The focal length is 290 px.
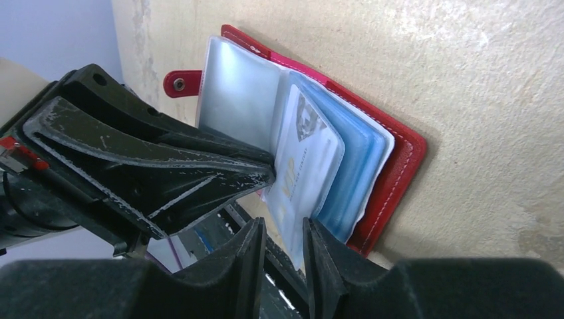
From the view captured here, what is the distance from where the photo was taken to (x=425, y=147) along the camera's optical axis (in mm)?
109

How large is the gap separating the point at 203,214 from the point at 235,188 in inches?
1.09

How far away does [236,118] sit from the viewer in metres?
0.190

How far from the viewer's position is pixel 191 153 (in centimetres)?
15.7

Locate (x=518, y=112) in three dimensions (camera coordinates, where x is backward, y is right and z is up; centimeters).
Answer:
(-8.6, 7.0, 1.5)

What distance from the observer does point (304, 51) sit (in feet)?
0.500

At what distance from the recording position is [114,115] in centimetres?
16.2

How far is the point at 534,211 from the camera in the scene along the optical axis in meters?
0.088

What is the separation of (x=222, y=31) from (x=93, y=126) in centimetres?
11.2

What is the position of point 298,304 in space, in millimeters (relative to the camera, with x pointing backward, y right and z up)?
(-213, 9, -105)

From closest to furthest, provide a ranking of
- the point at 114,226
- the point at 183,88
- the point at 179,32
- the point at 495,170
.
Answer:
the point at 495,170, the point at 114,226, the point at 183,88, the point at 179,32

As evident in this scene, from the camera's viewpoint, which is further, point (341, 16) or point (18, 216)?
point (18, 216)

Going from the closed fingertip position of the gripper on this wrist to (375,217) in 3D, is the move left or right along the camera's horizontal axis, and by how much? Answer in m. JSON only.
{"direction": "right", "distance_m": 0.042}

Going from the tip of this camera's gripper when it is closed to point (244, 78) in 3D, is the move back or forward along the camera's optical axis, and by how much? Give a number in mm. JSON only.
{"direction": "forward", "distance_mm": 28}

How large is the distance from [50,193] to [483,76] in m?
0.193

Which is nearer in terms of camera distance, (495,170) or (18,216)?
(495,170)

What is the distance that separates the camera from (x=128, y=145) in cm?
14.2

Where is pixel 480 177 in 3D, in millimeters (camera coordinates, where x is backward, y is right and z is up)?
(-98, 66, -5)

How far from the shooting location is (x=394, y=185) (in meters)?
0.119

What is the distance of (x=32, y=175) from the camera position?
0.446 ft

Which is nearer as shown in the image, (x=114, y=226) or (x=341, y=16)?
(x=341, y=16)

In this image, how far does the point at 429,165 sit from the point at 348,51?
61 mm

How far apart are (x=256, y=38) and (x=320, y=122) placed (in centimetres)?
8.8

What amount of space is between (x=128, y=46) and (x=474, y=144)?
20.98 inches

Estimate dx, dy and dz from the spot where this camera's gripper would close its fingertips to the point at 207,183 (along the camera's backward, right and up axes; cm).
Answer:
(-2.0, -4.4, 1.5)

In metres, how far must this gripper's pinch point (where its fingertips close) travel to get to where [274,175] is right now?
0.038

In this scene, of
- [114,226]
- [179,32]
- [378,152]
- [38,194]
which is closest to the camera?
[378,152]
